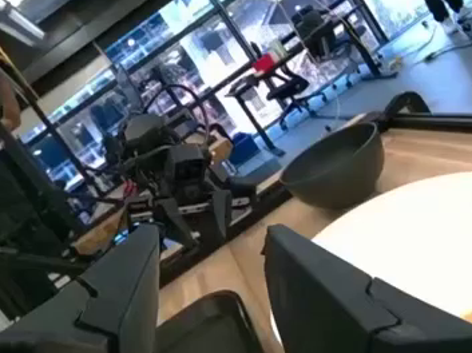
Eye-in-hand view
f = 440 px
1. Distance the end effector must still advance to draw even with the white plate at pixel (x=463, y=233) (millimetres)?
Approximately 270 millimetres.
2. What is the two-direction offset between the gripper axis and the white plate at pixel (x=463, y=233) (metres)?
Right: 0.258 metres and down: 0.139 metres.
